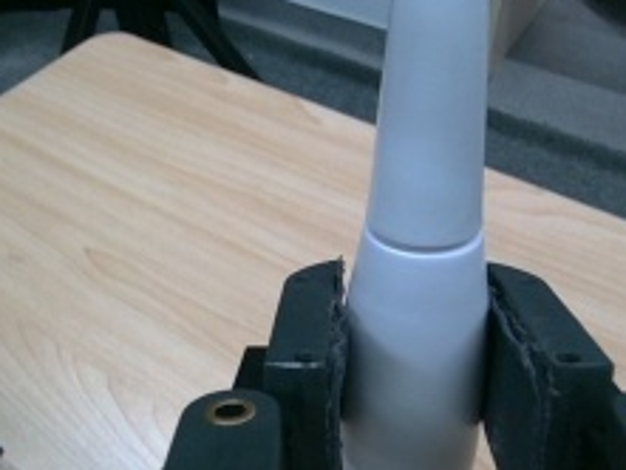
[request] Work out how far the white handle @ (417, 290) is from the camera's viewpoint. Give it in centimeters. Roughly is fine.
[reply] Estimated at 8 cm.
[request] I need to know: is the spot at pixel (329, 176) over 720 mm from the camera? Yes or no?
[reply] No.
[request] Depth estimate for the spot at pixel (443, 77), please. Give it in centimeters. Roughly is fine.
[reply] Roughly 7 cm.
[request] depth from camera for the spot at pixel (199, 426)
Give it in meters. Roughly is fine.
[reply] It's roughly 0.07 m from the lens.
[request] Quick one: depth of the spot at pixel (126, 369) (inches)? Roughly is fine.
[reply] Close to 12 in.
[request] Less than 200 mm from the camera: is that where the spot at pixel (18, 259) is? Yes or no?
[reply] No.
